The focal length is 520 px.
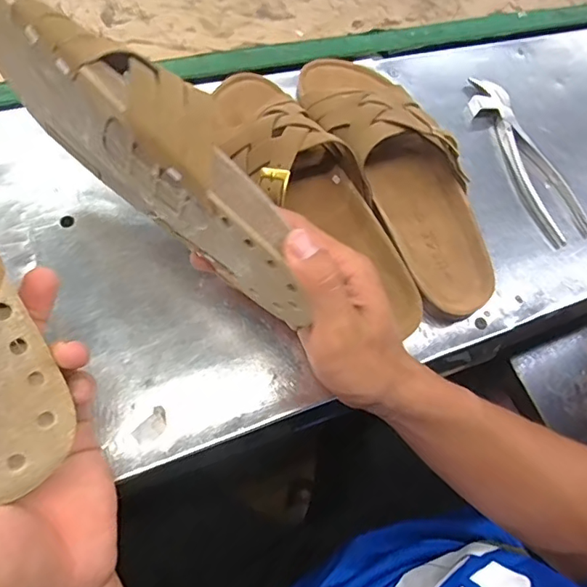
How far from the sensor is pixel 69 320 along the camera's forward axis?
36.9cm

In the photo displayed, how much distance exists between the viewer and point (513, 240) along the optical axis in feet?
1.515

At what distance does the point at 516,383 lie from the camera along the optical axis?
69.1 centimetres

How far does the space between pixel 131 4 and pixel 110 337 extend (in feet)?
1.080

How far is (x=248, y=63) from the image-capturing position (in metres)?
0.485

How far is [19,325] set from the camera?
0.259 m

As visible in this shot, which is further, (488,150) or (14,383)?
(488,150)

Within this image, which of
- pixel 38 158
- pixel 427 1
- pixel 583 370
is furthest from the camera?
pixel 583 370

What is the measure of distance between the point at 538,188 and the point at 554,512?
0.291 meters

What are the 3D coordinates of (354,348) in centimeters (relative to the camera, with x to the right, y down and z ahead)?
(3.5, 3.1, 29.6)

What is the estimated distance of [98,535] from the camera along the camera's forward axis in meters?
0.285

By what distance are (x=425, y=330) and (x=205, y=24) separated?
35.7 cm

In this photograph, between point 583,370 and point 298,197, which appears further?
point 583,370

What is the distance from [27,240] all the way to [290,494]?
31.02 inches

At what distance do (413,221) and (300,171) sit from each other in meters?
0.106

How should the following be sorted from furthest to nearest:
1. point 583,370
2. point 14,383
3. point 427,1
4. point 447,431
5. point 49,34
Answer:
point 583,370, point 427,1, point 447,431, point 49,34, point 14,383

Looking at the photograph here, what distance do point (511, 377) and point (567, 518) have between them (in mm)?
373

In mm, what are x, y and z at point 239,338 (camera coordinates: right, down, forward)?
(-39, 32, 386)

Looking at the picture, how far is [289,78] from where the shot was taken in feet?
1.594

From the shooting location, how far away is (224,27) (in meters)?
0.505

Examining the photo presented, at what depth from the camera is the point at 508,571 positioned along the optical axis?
13.55 inches

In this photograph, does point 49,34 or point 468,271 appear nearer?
point 49,34

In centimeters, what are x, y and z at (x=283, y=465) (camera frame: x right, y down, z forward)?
(-1.7, 33.2, 102.3)
